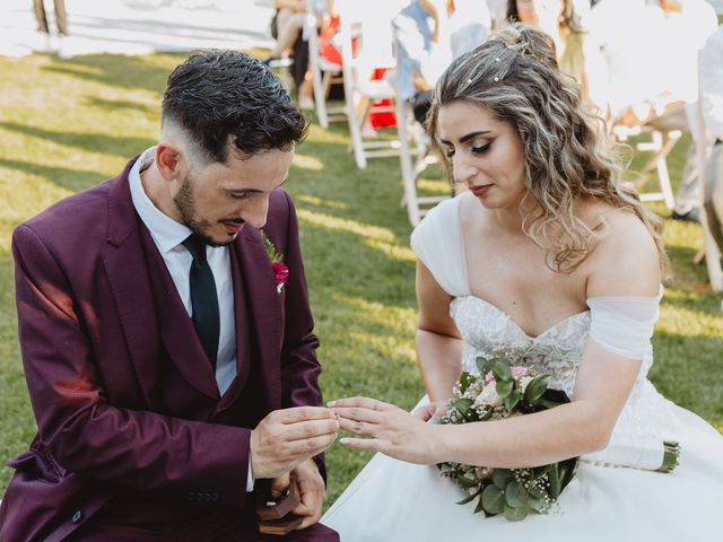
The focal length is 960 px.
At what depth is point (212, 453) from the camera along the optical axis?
7.55ft

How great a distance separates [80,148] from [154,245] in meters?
7.07

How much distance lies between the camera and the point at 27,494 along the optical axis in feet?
7.89

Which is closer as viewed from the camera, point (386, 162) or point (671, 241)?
point (671, 241)

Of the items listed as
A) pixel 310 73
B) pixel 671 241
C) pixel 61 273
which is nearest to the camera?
pixel 61 273

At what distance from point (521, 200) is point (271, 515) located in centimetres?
107

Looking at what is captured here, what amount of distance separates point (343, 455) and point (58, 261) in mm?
2106

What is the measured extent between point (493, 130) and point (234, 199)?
0.67 m

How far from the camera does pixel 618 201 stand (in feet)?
8.38

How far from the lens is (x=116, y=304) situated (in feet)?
7.43

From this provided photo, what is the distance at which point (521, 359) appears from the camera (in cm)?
270

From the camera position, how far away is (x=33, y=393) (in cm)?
226

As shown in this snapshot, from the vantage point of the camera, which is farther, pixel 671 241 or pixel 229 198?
pixel 671 241

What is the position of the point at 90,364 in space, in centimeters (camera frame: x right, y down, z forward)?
(-65, 22, 228)

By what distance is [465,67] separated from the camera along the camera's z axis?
2.42 metres

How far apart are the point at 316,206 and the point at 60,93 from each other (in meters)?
4.98

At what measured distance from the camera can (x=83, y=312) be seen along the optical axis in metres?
2.24

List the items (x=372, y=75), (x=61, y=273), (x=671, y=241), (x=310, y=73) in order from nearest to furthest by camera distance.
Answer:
1. (x=61, y=273)
2. (x=671, y=241)
3. (x=372, y=75)
4. (x=310, y=73)

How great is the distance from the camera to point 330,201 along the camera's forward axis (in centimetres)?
772

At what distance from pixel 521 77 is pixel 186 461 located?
125cm

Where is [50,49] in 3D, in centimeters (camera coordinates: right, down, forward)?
(-442, -315, 1359)

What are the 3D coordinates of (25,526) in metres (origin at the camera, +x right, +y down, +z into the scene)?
(-0.83, 0.63, 2.37)

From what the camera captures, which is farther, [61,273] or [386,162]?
[386,162]
